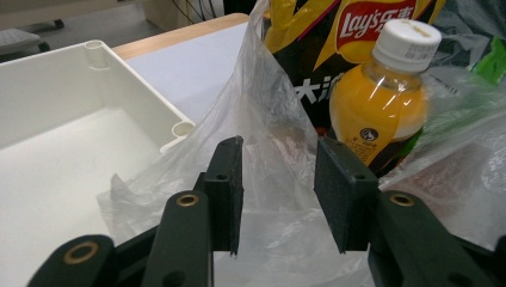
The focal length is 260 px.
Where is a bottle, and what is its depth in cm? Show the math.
Position in the image: (378, 104)
Opposite edges: (360, 64), (424, 116)
Size in pixels = √((424 − 360)² + (116 − 64)²) = 82 px
True size ≈ 4.9 cm
Distance from the camera = focal length × true size ÷ size in pixels = 260 × 4.9 ÷ 82 = 15.5 cm
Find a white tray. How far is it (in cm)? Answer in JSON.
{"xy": [90, 124], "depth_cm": 29.7}
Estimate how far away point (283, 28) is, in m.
0.190
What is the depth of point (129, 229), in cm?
21.2
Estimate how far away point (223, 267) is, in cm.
20.2
